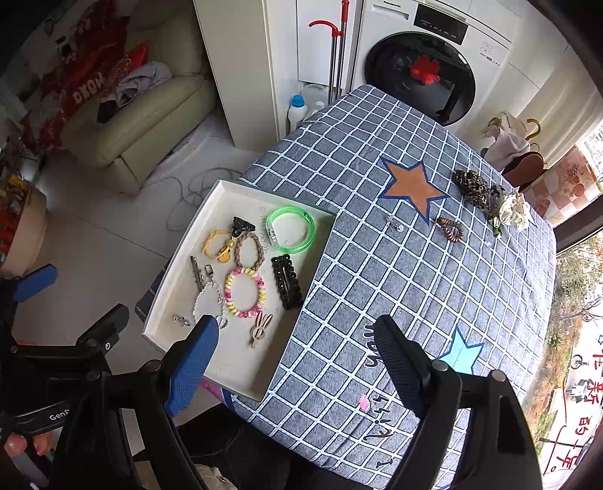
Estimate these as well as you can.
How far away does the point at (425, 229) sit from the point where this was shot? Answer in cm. 37 cm.
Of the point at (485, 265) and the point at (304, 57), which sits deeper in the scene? The point at (304, 57).
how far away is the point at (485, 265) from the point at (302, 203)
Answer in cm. 38 cm.
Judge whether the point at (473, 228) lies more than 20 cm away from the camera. Yes.
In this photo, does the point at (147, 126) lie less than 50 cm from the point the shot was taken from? No.
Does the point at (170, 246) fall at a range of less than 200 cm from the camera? Yes.
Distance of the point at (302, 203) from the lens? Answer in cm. 36 cm.
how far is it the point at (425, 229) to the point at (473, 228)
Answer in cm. 13 cm.
